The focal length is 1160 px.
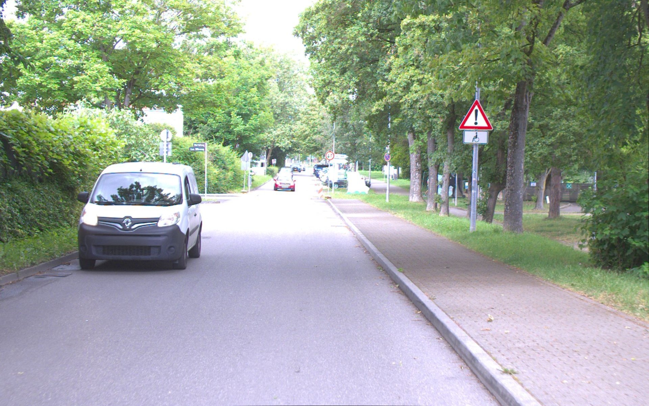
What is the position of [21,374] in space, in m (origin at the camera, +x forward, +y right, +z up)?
(9.20, -2.39, -1.38)

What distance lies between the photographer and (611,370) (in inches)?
342

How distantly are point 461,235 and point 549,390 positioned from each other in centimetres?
1982

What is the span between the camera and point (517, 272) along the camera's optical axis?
1766 centimetres

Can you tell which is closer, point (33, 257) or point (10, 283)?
point (10, 283)

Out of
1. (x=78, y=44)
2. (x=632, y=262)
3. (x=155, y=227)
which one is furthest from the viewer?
(x=78, y=44)

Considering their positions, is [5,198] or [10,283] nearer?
[10,283]

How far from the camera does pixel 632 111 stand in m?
17.3

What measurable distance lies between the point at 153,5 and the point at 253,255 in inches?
1292

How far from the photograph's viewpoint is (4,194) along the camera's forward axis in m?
19.2

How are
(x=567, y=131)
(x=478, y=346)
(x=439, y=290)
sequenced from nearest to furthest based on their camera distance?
(x=478, y=346) → (x=439, y=290) → (x=567, y=131)

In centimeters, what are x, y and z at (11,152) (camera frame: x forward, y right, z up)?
(1939, -520, 76)

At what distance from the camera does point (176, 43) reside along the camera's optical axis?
5512 centimetres

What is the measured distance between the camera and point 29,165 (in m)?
21.6

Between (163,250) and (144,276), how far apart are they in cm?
120

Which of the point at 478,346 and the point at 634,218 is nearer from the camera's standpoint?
the point at 478,346

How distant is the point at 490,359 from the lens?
918 centimetres

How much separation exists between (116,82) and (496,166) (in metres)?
20.9

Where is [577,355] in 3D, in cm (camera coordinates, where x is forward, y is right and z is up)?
(944, 208, -126)

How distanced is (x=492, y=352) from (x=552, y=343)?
0.79 meters

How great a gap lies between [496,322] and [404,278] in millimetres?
5608

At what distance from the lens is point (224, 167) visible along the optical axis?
76758 millimetres

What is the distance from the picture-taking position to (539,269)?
57.2 feet
